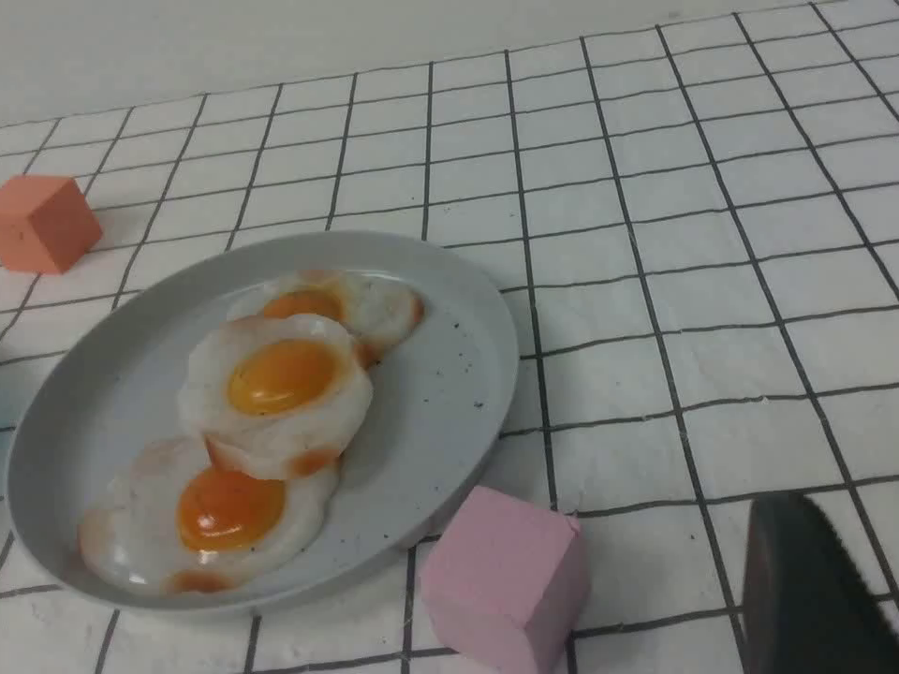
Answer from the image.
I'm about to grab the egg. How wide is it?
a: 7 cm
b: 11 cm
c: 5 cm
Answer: a
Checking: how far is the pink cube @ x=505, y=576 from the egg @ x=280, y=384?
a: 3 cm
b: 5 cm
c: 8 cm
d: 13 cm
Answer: d
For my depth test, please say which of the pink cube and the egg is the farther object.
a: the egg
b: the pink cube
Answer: a
